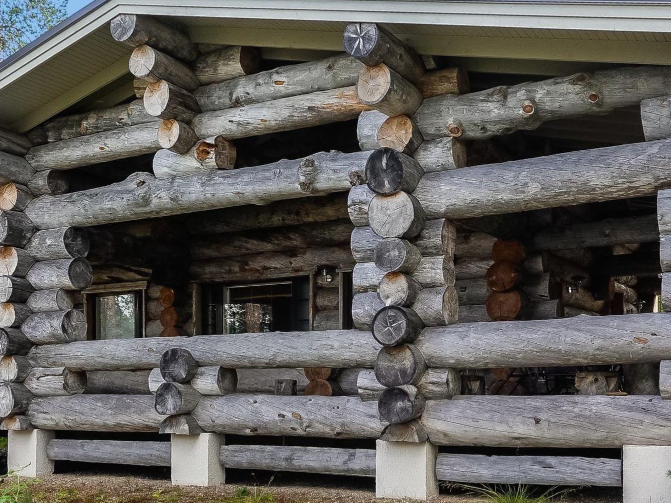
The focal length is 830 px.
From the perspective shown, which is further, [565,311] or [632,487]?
[565,311]

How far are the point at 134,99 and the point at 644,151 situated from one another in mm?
6257

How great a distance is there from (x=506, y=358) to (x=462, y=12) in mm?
3004

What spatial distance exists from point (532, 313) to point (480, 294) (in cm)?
67

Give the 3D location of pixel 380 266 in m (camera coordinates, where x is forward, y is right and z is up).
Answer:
(7.56, 0.41, -0.14)

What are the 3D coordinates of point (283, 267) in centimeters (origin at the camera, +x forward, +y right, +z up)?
(1207, -76, -24)

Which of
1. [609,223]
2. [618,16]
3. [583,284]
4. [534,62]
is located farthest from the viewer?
[583,284]

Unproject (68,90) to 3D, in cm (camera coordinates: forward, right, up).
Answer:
(1015, -328, 198)

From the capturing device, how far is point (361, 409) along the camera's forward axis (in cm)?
791

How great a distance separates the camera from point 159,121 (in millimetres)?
9247

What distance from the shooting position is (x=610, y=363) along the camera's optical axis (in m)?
6.82

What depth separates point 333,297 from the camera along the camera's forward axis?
1187 centimetres

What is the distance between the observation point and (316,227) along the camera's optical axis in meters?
11.4

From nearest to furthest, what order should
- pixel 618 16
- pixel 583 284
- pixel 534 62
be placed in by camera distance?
pixel 618 16 < pixel 534 62 < pixel 583 284

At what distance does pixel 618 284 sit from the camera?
13.6m

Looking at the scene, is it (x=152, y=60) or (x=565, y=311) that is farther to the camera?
(x=565, y=311)

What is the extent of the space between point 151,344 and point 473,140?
4262mm

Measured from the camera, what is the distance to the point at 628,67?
7.03 metres

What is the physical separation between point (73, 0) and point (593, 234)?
21.4 metres

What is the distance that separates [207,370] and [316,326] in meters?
3.14

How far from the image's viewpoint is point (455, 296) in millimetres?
7808

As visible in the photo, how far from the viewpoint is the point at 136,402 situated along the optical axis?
942 centimetres
